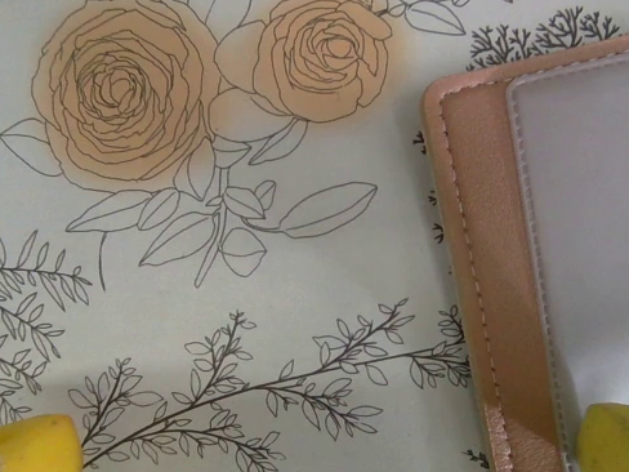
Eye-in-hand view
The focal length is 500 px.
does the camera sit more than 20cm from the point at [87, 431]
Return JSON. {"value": false}
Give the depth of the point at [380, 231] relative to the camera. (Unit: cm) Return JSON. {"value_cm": 9.9}
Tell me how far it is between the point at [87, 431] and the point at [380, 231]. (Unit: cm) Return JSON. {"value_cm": 7.5}
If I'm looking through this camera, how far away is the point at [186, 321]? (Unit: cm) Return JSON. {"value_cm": 10.3}
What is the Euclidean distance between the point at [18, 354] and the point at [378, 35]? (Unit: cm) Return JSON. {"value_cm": 10.0}
